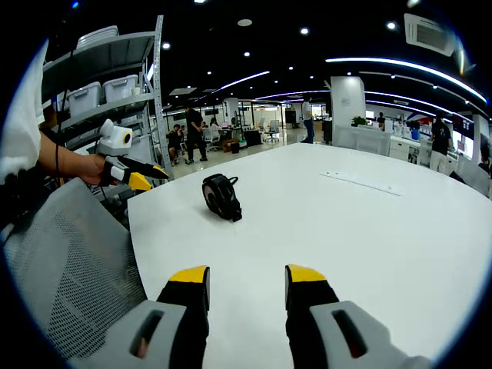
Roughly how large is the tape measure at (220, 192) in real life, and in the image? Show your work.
Physical span ~ 9.4 cm
Opposite edges: (218, 173), (224, 218)
Apparent span = sqrt((224 - 218)**2 + (218 - 173)**2) = 45 px
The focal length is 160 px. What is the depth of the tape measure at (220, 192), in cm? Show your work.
Depth = focal length * physical span / apparent span = 160 * 9.4 / 45 = 33.4 cm
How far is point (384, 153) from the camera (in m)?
0.74
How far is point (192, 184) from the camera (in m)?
0.56
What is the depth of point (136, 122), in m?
1.63
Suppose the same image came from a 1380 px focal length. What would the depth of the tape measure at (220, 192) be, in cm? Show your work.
Depth = focal length * physical span / apparent span = 1380 * 9.4 / 45 = 288.3 cm
